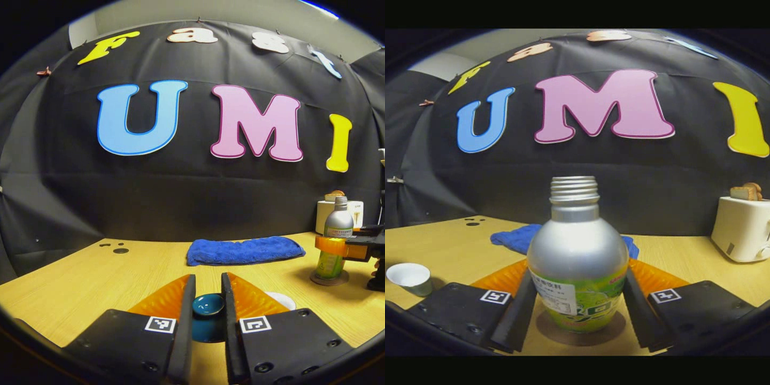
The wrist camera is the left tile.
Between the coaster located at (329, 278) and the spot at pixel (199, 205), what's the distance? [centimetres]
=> Around 48cm.
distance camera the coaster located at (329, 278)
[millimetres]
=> Roughly 227mm from the viewpoint.
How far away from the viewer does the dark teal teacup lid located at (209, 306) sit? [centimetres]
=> Its depth is about 9cm.
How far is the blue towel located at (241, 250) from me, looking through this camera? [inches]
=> I'd estimate 19in.
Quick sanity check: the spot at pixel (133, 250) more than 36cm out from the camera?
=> yes
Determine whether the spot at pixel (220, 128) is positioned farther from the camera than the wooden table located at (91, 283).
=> yes
